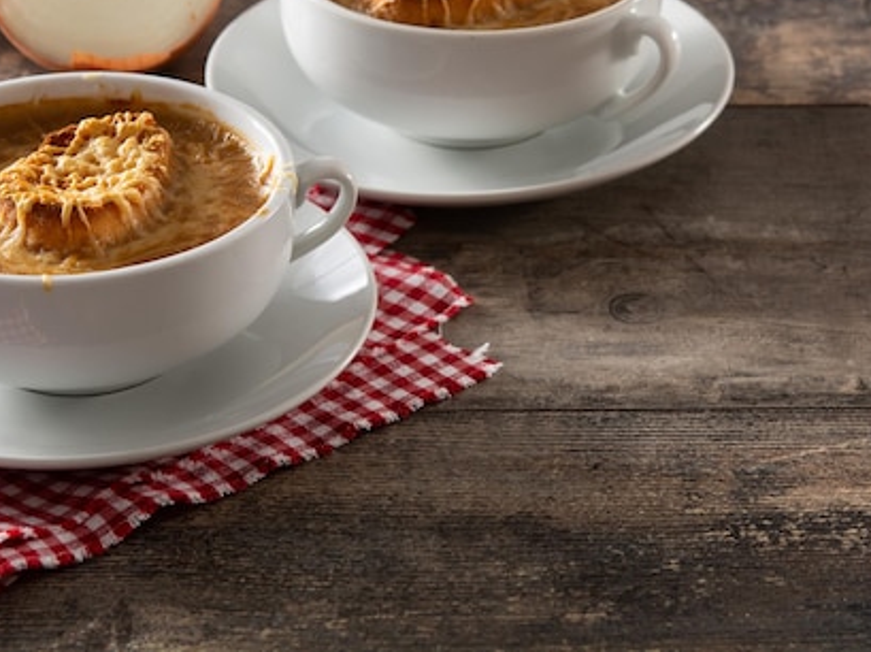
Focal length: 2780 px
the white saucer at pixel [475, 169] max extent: 0.15 meters.
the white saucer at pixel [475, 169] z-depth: 0.84 meters.
